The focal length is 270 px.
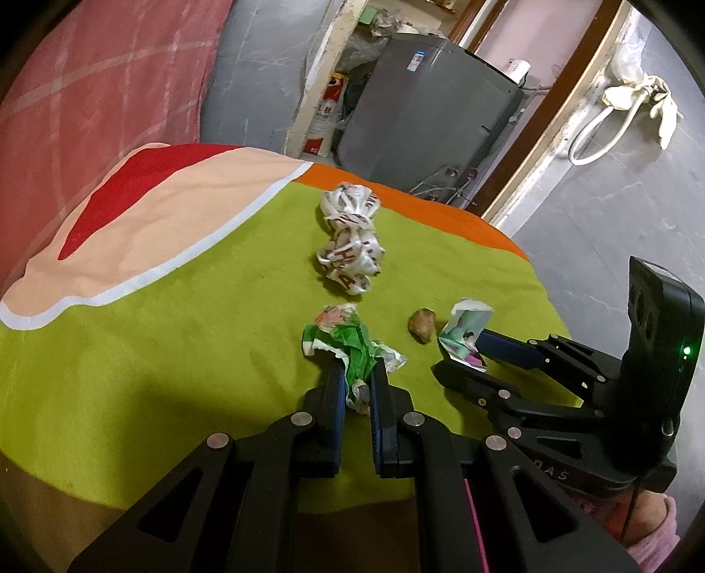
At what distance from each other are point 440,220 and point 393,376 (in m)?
0.196

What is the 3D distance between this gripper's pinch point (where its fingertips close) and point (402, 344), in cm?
4.2

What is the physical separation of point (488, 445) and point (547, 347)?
0.135 metres

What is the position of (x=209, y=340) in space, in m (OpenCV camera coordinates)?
(-0.064, 0.019, 0.106)

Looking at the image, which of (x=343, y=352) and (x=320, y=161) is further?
(x=320, y=161)

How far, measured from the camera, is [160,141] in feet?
0.806

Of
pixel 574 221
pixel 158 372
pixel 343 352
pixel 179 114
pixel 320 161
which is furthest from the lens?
pixel 320 161

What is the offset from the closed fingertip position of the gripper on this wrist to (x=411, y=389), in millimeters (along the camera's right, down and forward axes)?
(32, 16, 9)

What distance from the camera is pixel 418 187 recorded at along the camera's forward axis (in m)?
1.094

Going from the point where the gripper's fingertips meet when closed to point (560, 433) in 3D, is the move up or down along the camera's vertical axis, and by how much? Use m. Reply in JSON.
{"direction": "down", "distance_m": 0.027}

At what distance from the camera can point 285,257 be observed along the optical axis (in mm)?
160

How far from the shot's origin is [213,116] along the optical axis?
432 millimetres

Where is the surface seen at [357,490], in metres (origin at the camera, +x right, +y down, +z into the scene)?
(0.001, 0.078, 0.089)

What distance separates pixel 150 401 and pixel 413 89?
1.084 metres

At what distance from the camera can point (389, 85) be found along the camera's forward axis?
2.896ft

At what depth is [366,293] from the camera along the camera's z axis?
17.0 cm

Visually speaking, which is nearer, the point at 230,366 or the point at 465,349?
the point at 230,366

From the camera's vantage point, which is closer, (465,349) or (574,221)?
(465,349)

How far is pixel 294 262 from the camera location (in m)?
0.161

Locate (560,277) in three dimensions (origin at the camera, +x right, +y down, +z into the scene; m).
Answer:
(0.684, -0.067, 0.706)

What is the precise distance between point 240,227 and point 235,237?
1.0 centimetres

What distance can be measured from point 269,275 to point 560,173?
1.012 metres

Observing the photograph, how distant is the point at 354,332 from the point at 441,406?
0.071 m

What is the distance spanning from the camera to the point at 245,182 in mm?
178

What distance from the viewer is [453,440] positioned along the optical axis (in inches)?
2.61

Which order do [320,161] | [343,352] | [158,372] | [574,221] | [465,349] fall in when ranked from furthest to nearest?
[320,161] → [574,221] → [465,349] → [343,352] → [158,372]

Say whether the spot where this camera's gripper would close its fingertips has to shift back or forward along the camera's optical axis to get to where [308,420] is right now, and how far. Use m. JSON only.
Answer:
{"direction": "back", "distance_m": 0.054}
